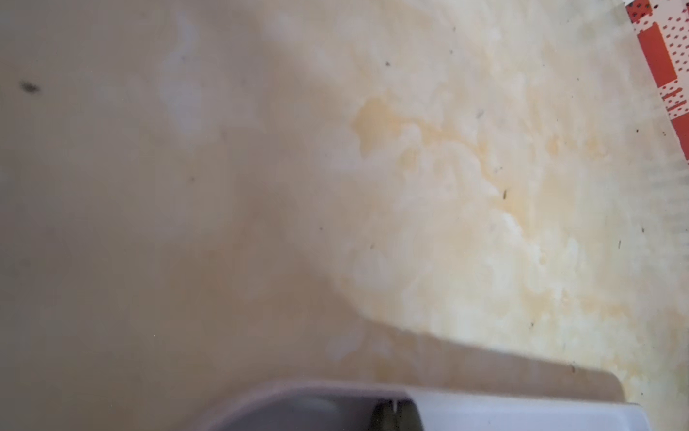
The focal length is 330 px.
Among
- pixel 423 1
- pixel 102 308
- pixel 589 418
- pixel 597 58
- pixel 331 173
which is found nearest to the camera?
pixel 102 308

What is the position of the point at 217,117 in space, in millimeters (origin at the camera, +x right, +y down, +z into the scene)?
(-30, -22, 87)

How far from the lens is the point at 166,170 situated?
0.081 m

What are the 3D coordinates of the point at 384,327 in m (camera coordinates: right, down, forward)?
(0.014, 0.034, 0.103)

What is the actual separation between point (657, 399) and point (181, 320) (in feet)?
1.067

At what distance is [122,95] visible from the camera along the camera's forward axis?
0.259ft

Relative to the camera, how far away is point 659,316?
22.3cm

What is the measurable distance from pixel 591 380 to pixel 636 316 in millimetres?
79

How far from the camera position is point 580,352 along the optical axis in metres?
0.159

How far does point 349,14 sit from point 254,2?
0.098ft

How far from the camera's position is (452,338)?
0.380ft

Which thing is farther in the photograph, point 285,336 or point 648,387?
point 648,387

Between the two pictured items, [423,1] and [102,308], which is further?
[423,1]

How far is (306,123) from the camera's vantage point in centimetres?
9.8

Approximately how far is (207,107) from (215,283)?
0.130 feet

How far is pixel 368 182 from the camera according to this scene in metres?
0.106

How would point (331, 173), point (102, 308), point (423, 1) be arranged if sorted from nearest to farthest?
1. point (102, 308)
2. point (331, 173)
3. point (423, 1)

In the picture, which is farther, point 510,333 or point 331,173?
point 510,333

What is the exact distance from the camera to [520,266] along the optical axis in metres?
0.140

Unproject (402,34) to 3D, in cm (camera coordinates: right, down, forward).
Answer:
(2.2, -6.0, 11.8)

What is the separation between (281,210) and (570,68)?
7.52 inches

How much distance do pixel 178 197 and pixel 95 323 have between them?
0.028 meters

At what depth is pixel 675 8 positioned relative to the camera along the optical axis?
0.261 metres
